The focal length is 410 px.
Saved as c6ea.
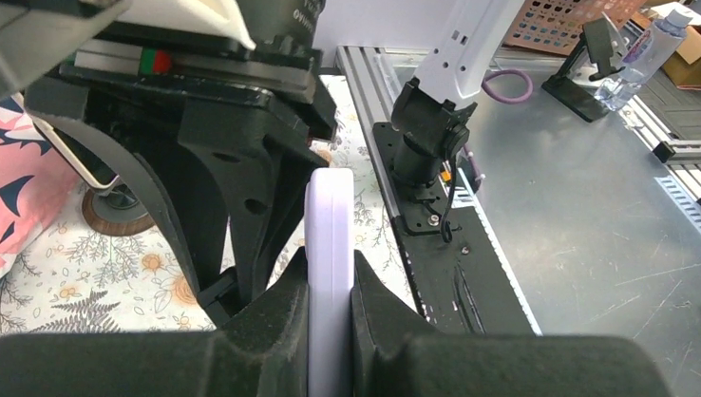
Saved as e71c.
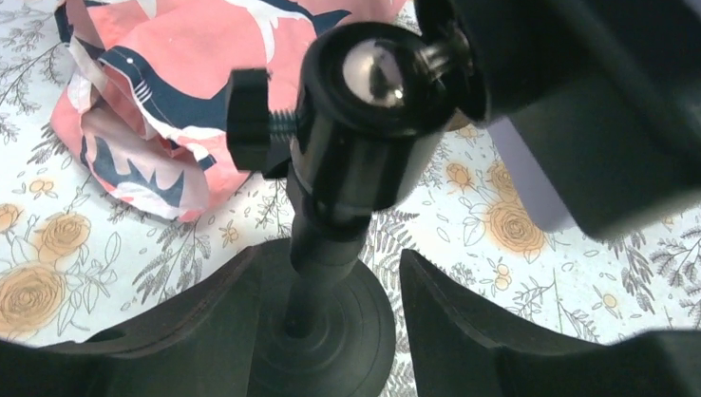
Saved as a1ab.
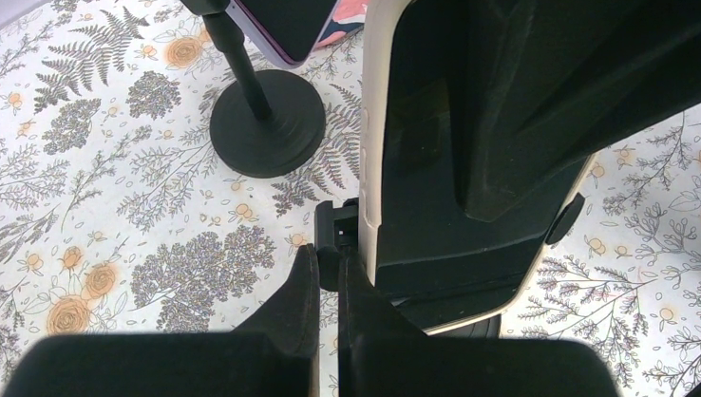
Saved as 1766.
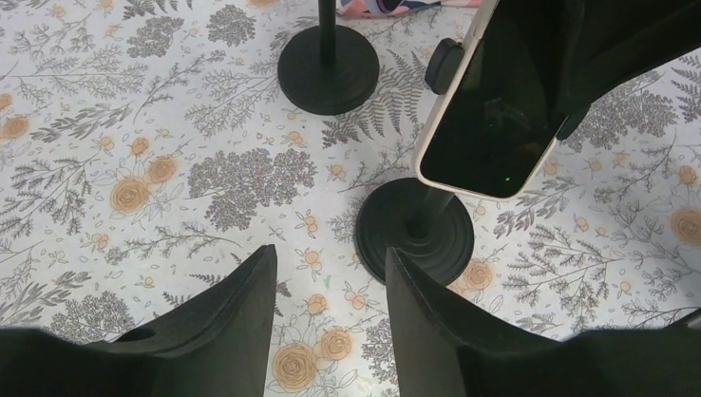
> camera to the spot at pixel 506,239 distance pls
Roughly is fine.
about 16 in
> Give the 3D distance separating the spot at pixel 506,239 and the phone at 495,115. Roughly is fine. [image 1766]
about 9 in
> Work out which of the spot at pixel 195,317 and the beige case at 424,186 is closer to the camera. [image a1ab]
the beige case at 424,186
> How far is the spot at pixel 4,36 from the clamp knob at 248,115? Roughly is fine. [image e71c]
about 14 in
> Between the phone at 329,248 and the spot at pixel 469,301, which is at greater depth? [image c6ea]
the spot at pixel 469,301
